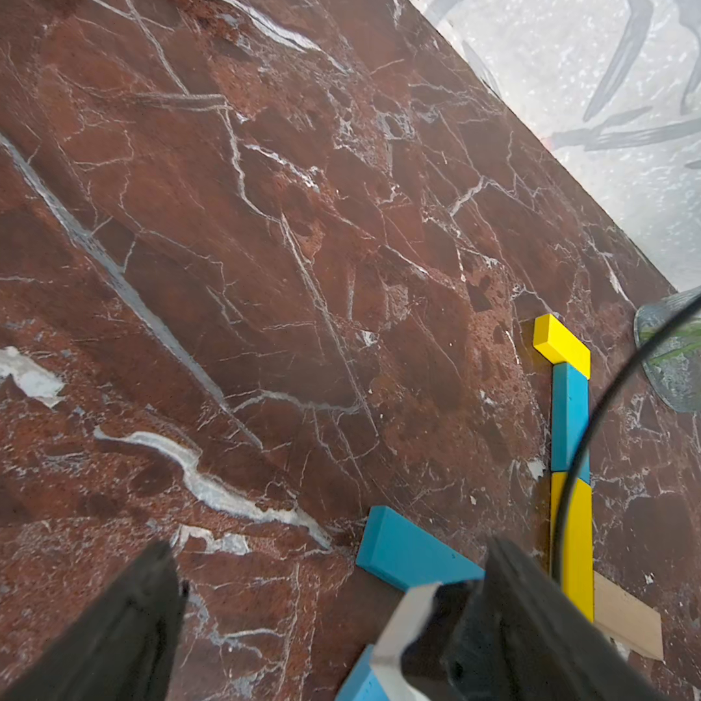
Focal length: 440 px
The forward offset of the short yellow block located at (x=562, y=345) from the gripper's fingertips along the gripper's axis is 26.8 cm.
To center on the teal block located at (x=570, y=416), the arm must translate right.
To grasp the short yellow block located at (x=562, y=345), the jaws have to slide right.
From the viewpoint of this photo, the long yellow block located at (x=572, y=533) is 31.4 cm away.
The left-right offset of the long yellow block located at (x=572, y=533) with respect to the end effector is 17.6 cm right.
Laterally, the plain tan wooden block located at (x=628, y=623) lies away from the gripper tips by 22.1 cm right.
On the wrist cam picture, the plain tan wooden block located at (x=628, y=623) is away from where the fingers aim, vertically, by 24.6 cm down.
